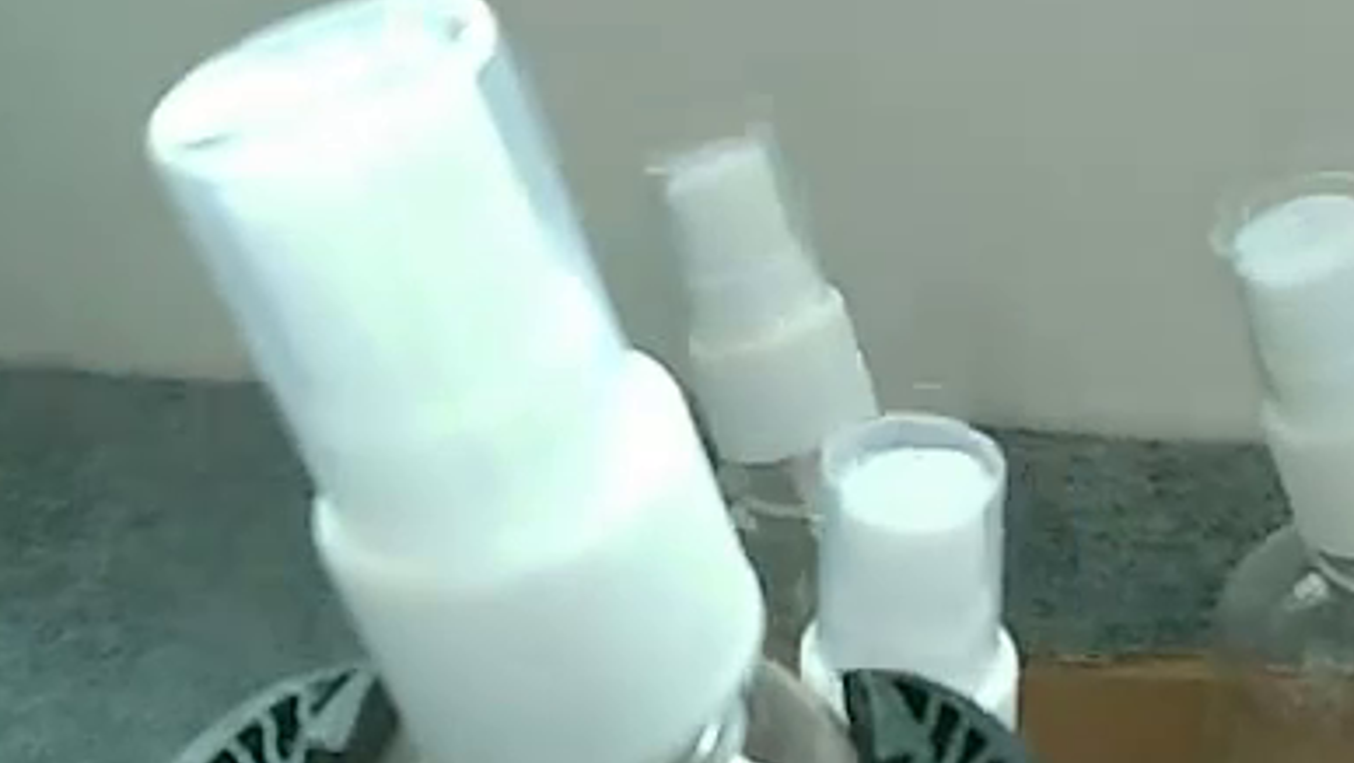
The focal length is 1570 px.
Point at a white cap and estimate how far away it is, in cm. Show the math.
Position in the image: (778, 369)
Opposite edges: (695, 147), (808, 453)
Apparent size = sqrt((808 - 695)^2 + (453 - 147)^2) = 326 px
Actual size ≈ 4.2 cm
Depth = focal length * actual size / apparent size = 1570 * 4.2 / 326 = 20.2 cm
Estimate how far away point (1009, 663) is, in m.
0.159
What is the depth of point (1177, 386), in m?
0.378
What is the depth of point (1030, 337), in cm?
38.1
